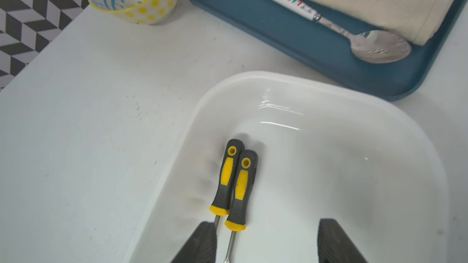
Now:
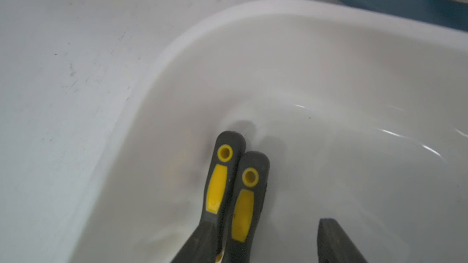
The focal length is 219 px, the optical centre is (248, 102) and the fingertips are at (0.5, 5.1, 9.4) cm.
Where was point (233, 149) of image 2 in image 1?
[237, 148]
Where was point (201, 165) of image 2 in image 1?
[218, 159]
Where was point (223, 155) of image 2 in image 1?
[231, 152]
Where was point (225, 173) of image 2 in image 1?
[232, 162]
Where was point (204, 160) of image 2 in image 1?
[220, 156]
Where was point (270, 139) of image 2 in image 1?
[259, 143]
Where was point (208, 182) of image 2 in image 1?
[222, 168]
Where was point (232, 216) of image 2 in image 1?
[235, 186]
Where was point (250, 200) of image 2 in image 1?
[245, 176]
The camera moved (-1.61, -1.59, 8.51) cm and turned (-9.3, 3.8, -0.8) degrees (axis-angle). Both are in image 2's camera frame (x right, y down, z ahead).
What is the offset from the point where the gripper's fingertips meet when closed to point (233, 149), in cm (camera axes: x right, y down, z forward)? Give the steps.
In image 1: (237, 148)
Lens distortion: small, but non-square pixels can throw off triangulation
Estimated depth ≈ 11.2 cm
Right of the camera = (x - centre x) · depth / focal length = (233 - 248) · 11.2 / 219 = -0.8 cm
Down from the camera = (y - centre y) · depth / focal length = (149 - 102) · 11.2 / 219 = 2.4 cm
From the fingertips = (right, down, depth) - fingertips = (-0.8, 2.4, 11.2) - (0.5, 5.1, 9.4) = (-1.3, -2.7, 1.8) cm
Between the fingers? no
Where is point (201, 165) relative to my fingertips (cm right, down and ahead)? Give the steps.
In image 1: (218, 159)
Lens distortion: small
Corrected for the turn = (218, 159) rotated by (9.3, -3.8, 0.8) degrees = (204, 122)
Shift in y = 122 - 165 = -43 px
Pixels from centre = 122 - 102 = 20 px
Depth = (focal length · move down - pixels from centre · move ahead) / shift = (219 · (-1.59) - 20 · 8.51) / (-43) = (-348.21 - 170.2) / (-43) = -518.41 / (-43) = 12.1 cm
Right of the camera ≈ -2.6 cm
Down from the camera ≈ 3.3 cm
From the fingertips = (right, down, depth) - fingertips = (-2.6, 3.3, 12.1) - (0.5, 5.1, 9.4) = (-3.1, -1.8, 2.7) cm
Between the fingers? no
